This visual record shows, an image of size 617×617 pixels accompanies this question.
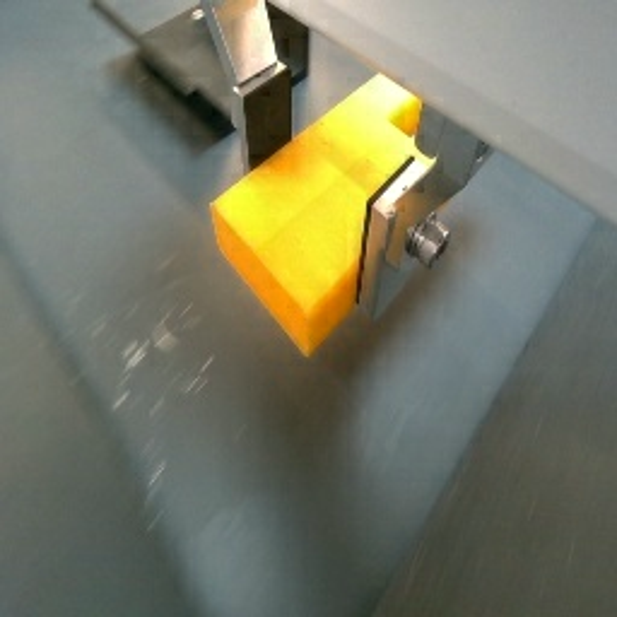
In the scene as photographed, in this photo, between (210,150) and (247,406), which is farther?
(210,150)

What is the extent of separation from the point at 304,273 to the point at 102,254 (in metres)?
0.141

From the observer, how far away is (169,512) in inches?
6.05

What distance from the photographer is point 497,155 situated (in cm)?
25.6

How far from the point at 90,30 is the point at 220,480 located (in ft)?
1.055

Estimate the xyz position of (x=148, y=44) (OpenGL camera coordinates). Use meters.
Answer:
(-0.100, 0.129, -0.242)

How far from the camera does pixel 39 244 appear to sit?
0.215 m

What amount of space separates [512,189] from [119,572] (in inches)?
10.23

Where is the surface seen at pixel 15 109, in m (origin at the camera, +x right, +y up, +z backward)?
(-0.208, 0.108, -0.271)

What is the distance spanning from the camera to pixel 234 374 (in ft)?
0.595

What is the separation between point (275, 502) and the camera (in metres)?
0.156

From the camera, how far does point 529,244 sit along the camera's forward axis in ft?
0.722

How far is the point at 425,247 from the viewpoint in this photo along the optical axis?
117 mm

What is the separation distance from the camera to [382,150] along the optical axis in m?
0.160

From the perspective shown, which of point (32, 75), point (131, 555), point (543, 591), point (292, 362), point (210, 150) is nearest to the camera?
point (543, 591)

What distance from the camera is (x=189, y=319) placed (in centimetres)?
19.5

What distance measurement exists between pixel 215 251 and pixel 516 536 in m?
0.171

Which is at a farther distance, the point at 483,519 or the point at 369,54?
the point at 483,519

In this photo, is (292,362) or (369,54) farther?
(292,362)

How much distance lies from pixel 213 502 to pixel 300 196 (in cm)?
10.1

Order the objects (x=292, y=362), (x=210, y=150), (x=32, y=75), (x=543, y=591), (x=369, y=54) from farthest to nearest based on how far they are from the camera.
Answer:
(x=32, y=75) > (x=210, y=150) > (x=292, y=362) > (x=543, y=591) > (x=369, y=54)

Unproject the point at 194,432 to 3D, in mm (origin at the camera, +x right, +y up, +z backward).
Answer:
(-48, -42, -169)
